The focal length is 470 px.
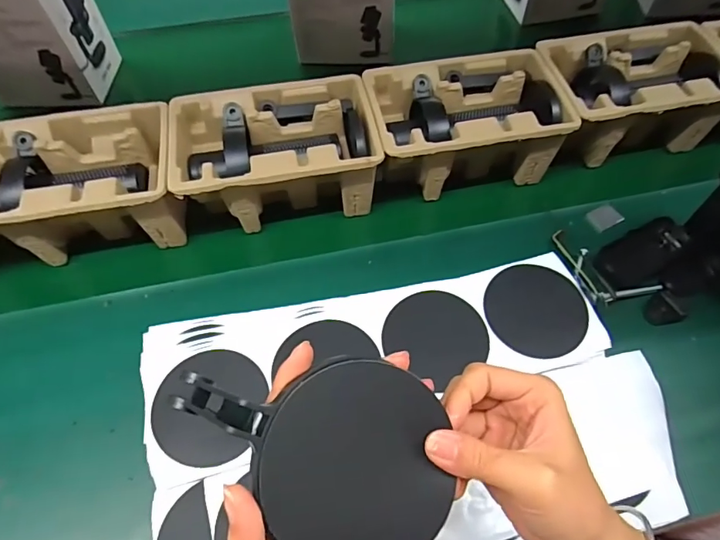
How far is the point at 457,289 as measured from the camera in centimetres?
45.3

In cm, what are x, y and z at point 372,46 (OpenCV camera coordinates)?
(2.0, -33.9, 71.6)

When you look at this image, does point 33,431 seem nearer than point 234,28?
Yes

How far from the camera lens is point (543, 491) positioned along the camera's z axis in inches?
8.58

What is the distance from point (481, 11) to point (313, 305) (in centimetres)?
80.0

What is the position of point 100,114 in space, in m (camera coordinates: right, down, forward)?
(-0.292, -0.176, 0.541)

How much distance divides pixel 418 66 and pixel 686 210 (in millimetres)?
359

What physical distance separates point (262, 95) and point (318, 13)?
203 millimetres

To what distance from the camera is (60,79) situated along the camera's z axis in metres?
0.665

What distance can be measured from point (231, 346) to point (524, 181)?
414 millimetres

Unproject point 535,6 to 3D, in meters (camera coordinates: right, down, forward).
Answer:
(0.287, -0.428, 0.758)

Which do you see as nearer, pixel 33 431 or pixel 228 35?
pixel 33 431

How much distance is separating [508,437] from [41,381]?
0.458 m

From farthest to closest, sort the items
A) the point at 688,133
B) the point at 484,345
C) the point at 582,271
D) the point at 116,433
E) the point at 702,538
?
the point at 702,538 > the point at 688,133 > the point at 582,271 > the point at 116,433 > the point at 484,345

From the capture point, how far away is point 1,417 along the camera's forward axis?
471mm

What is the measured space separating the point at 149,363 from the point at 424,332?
244 mm

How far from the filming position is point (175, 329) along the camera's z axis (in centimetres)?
44.2

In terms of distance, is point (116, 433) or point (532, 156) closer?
point (116, 433)

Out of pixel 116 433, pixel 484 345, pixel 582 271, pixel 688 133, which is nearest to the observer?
pixel 484 345

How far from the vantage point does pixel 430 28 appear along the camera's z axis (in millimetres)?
1106

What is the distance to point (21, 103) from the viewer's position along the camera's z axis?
0.695m

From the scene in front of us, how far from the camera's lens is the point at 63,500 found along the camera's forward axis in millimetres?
434

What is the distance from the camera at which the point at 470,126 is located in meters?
0.518
